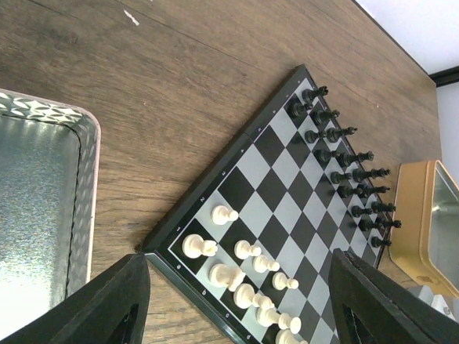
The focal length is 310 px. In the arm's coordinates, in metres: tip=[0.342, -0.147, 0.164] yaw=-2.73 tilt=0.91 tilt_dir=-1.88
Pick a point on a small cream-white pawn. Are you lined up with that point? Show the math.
Small cream-white pawn: at (196, 248)
Where the gripper would land if lowered vertically: (95, 244)
Error right in the image ≈ 0.066 m
Error up in the image ≈ -0.005 m
Image right, in the arm's axes = (cos(yaw), sin(yaw)) = (cos(-2.73), sin(-2.73)) = (-0.916, -0.400)
Image up, in the arm's axes = (-sin(yaw), cos(yaw)) = (0.400, -0.916)
Move = error right × image right + error up × image up = 0.066 × (-0.916, -0.400) + (-0.005) × (0.400, -0.916) = (-0.062, -0.022) m
New position = tip + move = (0.342, -0.147) + (-0.062, -0.022) = (0.280, -0.169) m
Length of the move = √((-0.062)² + (-0.022)²) = 0.066 m
Lined up (within 0.02 m)? 0.066 ≥ 0.02, so no
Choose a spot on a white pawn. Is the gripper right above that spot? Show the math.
White pawn: at (244, 250)
Where the gripper would land if lowered vertically: (95, 244)
Error right in the image ≈ 0.114 m
Error up in the image ≈ -0.009 m
Image right, in the arm's axes = (cos(yaw), sin(yaw)) = (cos(-2.73), sin(-2.73)) = (-0.916, -0.400)
Image up, in the arm's axes = (-sin(yaw), cos(yaw)) = (0.400, -0.916)
Move = error right × image right + error up × image up = 0.114 × (-0.916, -0.400) + (-0.009) × (0.400, -0.916) = (-0.108, -0.037) m
New position = tip + move = (0.342, -0.147) + (-0.108, -0.037) = (0.234, -0.184) m
Length of the move = √((-0.108)² + (-0.037)²) = 0.114 m
Lined up (within 0.02 m)? 0.114 ≥ 0.02, so no
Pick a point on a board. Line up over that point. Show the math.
Board: at (267, 175)
Where the gripper would land if lowered vertically: (95, 244)
Error right in the image ≈ 0.151 m
Error up in the image ≈ 0.059 m
Image right, in the arm's axes = (cos(yaw), sin(yaw)) = (cos(-2.73), sin(-2.73)) = (-0.916, -0.400)
Image up, in the arm's axes = (-sin(yaw), cos(yaw)) = (0.400, -0.916)
Move = error right × image right + error up × image up = 0.151 × (-0.916, -0.400) + 0.059 × (0.400, -0.916) = (-0.115, -0.114) m
New position = tip + move = (0.342, -0.147) + (-0.115, -0.114) = (0.227, -0.261) m
Length of the move = √((-0.115)² + (-0.114)²) = 0.162 m
Lined up before the move (within 0.02 m)? 0.162 ≥ 0.02, so no
